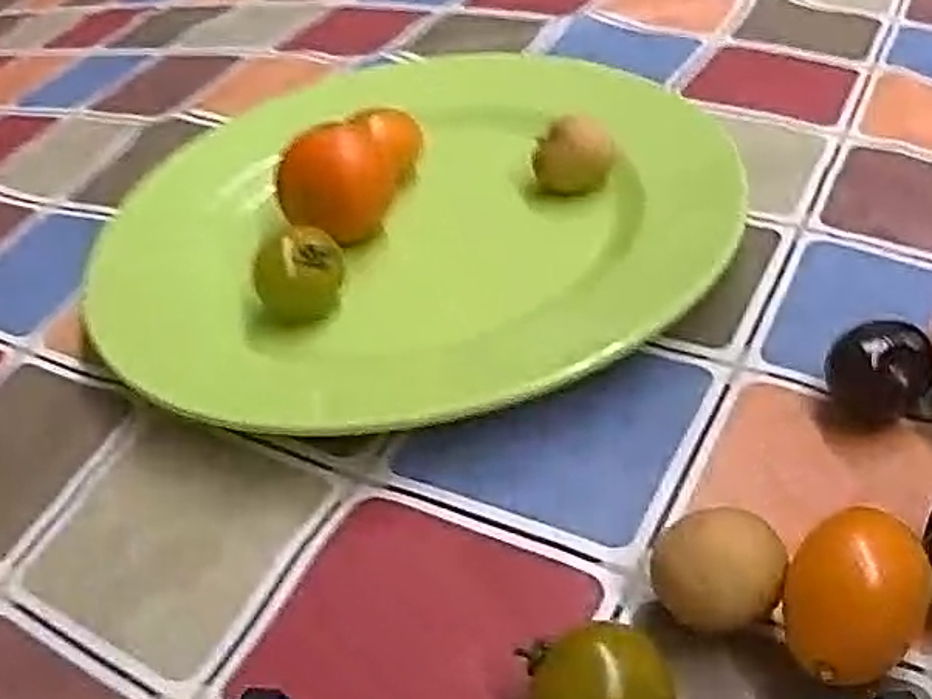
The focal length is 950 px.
<question>To push the small green tomato at (601,693) closer to the oval orange citrus fruit at (856,595), which way in the camera image should the gripper shove it, left or right?
1) right
2) left</question>
<answer>1)</answer>
<question>From the viewpoint of someone facing the lens, which side is the small green tomato at (601,693) on when compared to the oval orange citrus fruit at (856,595), left or right?
1) left
2) right</question>
<answer>2)</answer>
<question>Of the two upright gridlines in a rule-of-thirds overlay, which one, left or right, is closer to the tan round fruit at (717,572)?
1) left
2) right</question>
<answer>2)</answer>
<question>Bucketing x into two bins where bin 0 is the right half, which does the tan round fruit at (717,572) fall in, column 0 or column 1?
1) column 0
2) column 1</question>
<answer>1)</answer>
